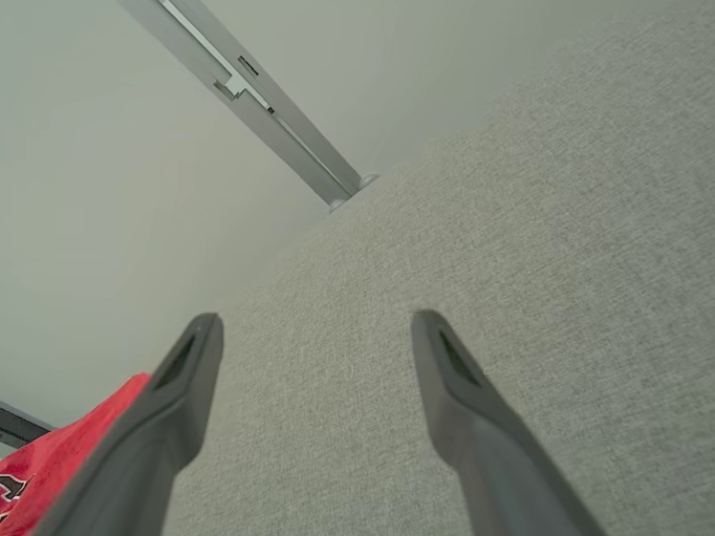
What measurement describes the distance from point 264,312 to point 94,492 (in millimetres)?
355

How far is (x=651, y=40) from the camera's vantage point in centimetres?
30.2

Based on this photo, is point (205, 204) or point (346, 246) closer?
point (346, 246)

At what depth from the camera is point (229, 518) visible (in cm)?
26.9

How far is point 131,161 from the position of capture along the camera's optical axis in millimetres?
749

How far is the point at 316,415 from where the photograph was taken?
0.274m

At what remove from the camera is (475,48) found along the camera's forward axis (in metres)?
0.685

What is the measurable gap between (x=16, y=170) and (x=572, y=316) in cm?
87.7

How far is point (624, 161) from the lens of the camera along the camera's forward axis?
0.249m

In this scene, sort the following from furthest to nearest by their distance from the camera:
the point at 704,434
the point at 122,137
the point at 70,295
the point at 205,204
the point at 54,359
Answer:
the point at 54,359 > the point at 70,295 > the point at 205,204 > the point at 122,137 > the point at 704,434

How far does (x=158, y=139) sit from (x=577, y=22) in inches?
24.55

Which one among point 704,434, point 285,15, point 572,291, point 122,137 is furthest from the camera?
point 122,137

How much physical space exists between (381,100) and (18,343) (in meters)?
0.950

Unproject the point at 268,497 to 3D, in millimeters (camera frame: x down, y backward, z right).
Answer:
(132, -260, -51)

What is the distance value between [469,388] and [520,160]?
24.7cm

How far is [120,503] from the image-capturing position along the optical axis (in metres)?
0.060

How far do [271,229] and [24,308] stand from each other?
58.2 centimetres

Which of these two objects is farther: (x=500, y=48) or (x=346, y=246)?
(x=500, y=48)

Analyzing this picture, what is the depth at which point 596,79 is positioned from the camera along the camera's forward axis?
31.1cm

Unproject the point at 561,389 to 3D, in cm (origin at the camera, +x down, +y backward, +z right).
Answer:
(4.9, -19.5, 8.0)

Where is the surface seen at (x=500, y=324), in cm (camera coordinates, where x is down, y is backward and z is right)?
(2.7, -23.2, 6.7)

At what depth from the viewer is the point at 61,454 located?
434 millimetres

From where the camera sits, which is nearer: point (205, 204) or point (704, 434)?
point (704, 434)
